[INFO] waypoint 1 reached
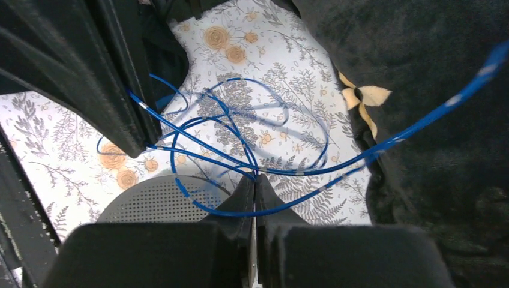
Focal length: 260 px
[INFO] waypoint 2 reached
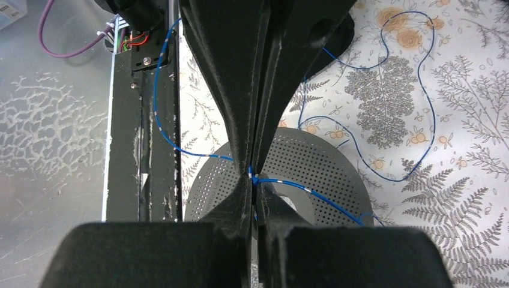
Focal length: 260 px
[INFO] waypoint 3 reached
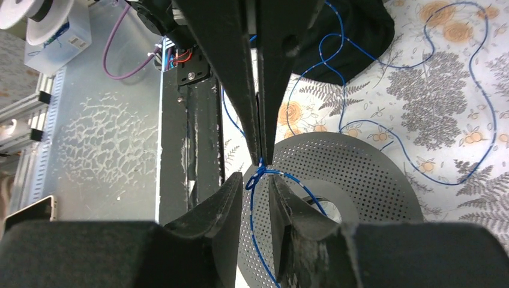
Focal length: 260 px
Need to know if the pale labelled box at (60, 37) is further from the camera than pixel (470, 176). yes
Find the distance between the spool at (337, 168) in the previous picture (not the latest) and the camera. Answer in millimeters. 270mm
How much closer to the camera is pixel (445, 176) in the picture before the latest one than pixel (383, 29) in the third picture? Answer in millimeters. 49mm
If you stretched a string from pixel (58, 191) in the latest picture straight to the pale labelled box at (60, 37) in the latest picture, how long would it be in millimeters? 384mm
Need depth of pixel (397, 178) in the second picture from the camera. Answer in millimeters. 311mm
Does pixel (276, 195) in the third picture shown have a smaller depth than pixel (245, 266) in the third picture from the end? no
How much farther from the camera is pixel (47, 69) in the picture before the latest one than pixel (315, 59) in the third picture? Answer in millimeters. 154mm
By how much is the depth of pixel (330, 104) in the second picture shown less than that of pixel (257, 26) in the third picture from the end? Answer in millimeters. 62mm
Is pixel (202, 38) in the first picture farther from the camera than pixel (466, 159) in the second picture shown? yes
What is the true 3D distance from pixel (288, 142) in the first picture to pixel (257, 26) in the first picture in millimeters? 196mm
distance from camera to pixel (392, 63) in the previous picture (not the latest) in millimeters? 350mm
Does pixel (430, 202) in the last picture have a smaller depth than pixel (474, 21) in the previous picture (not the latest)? yes
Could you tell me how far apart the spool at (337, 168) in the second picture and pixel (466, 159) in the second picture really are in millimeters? 163mm
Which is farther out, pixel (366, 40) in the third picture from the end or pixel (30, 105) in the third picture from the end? pixel (30, 105) in the third picture from the end
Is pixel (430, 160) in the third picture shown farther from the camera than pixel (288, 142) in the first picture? no
